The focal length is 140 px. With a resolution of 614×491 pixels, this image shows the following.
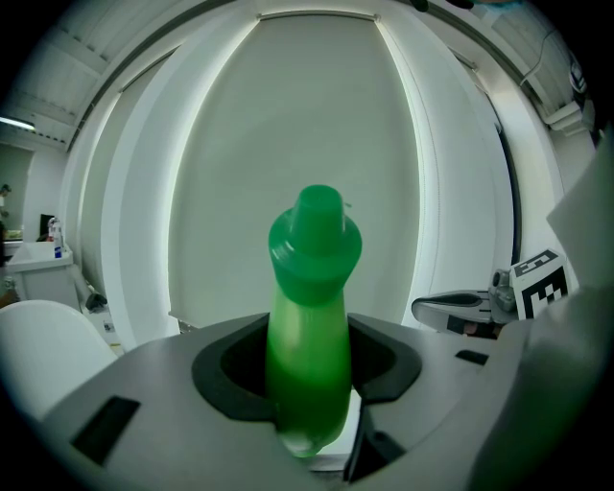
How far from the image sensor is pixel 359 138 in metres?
0.336

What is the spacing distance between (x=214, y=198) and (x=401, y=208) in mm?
528

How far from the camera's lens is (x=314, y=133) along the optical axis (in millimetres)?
345

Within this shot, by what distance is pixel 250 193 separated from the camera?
1.210 feet

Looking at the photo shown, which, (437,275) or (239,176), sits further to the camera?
(239,176)

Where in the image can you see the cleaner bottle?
(309,325)

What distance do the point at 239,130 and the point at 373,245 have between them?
1.720ft

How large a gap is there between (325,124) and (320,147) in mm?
83

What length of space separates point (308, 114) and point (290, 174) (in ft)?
0.672

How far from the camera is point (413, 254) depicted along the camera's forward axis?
13.48 inches

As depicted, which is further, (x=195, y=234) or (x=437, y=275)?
(x=195, y=234)

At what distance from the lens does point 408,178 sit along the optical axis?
0.331m

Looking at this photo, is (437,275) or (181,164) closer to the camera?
(437,275)

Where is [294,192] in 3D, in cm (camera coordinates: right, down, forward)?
(-3.1, -13.7, 36.0)

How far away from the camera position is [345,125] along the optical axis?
33.6 centimetres

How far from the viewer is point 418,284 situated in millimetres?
325

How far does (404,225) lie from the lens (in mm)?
341

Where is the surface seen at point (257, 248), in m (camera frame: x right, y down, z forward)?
(-0.130, 0.010, 0.377)
